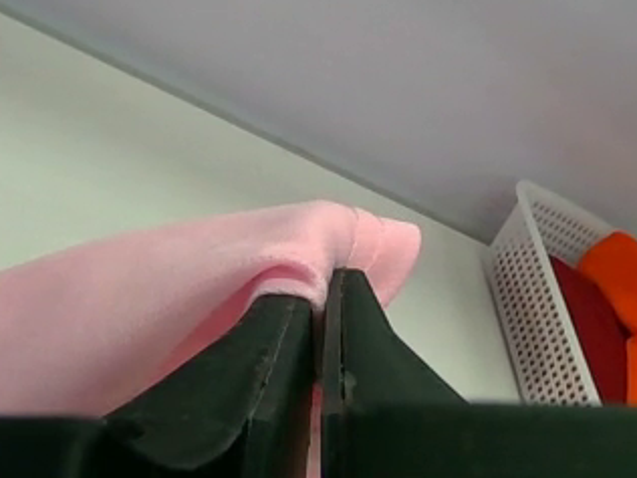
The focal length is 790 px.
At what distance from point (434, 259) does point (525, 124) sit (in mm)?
183

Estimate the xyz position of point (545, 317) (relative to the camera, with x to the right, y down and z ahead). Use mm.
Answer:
(229, 79, 792)

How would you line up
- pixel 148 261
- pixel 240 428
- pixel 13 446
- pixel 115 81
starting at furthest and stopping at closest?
pixel 115 81 → pixel 148 261 → pixel 240 428 → pixel 13 446

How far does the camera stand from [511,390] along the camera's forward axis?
2.678 ft

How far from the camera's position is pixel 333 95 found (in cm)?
82.1

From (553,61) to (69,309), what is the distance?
74.0cm

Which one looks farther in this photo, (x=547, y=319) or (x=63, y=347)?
(x=547, y=319)

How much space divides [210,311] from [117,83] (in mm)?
610

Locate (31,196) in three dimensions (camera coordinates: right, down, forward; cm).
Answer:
(-21.1, -3.2, 58.6)

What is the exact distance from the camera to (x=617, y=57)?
32.08 inches

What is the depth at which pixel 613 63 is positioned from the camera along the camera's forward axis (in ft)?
2.687

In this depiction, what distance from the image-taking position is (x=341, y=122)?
33.38 inches

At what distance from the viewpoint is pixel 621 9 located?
0.769 m

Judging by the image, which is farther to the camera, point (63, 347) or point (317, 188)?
point (317, 188)

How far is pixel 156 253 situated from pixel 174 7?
2.012 feet

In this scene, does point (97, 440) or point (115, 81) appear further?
point (115, 81)

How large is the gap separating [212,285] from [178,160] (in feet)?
1.881

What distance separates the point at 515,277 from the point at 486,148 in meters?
0.151

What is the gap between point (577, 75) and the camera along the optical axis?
0.827 meters

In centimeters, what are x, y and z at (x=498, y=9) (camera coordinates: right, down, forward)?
(17.8, -22.6, 75.7)

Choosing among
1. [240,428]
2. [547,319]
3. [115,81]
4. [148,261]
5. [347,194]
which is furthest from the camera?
[347,194]

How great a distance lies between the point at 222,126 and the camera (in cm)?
78.4

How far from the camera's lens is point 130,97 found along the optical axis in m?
0.722
